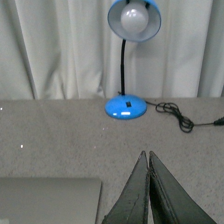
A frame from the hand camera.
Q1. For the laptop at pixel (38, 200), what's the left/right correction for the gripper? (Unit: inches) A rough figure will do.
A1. Estimate: 7 inches to the left.

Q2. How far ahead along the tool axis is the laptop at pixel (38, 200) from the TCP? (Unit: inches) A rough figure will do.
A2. Close to 5 inches.

